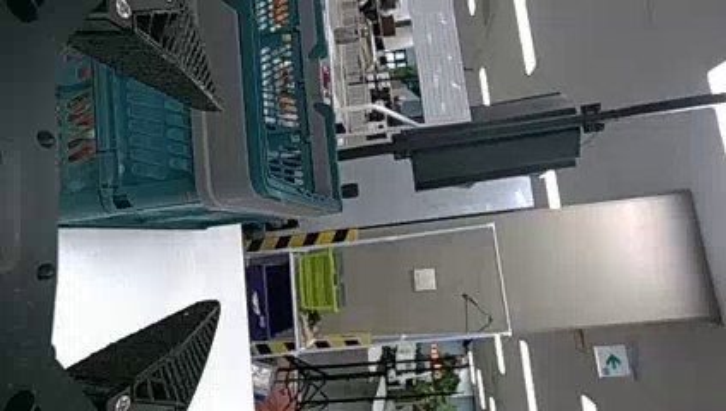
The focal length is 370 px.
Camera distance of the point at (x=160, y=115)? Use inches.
12.7
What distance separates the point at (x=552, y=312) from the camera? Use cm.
212.3
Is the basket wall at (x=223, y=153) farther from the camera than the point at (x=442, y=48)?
no
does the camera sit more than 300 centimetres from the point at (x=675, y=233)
no
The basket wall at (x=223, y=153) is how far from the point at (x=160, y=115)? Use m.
0.087
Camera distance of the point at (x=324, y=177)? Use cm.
59.0
